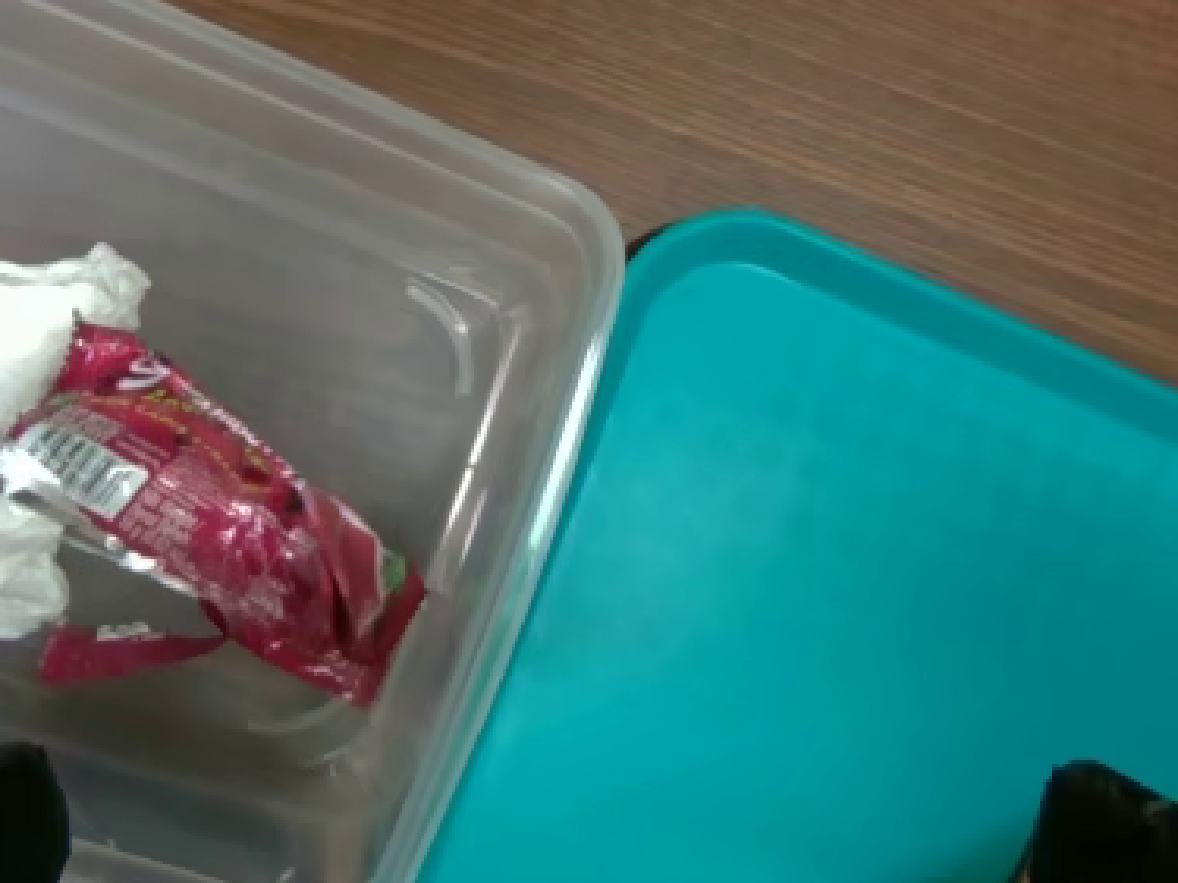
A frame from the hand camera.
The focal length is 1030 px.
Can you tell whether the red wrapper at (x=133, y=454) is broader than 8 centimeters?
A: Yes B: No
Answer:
B
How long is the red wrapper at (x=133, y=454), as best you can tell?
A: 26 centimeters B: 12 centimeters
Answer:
B
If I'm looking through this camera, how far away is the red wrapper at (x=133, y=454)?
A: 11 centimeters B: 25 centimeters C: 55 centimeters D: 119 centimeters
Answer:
B
